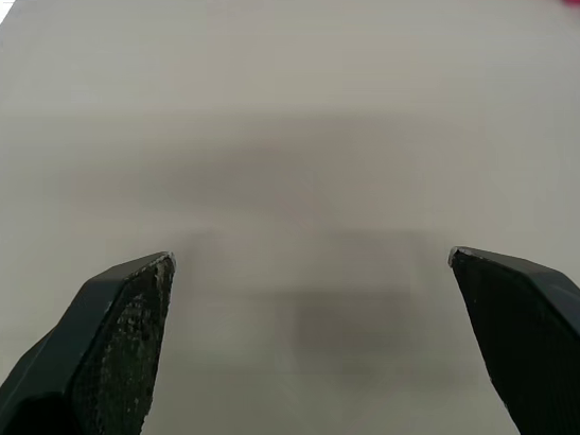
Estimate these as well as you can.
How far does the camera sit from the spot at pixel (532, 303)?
7.1 centimetres
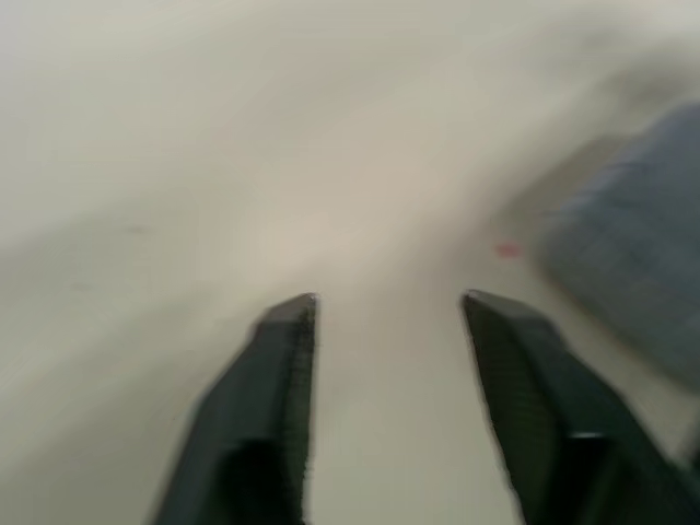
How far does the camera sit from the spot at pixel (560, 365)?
6.5 centimetres
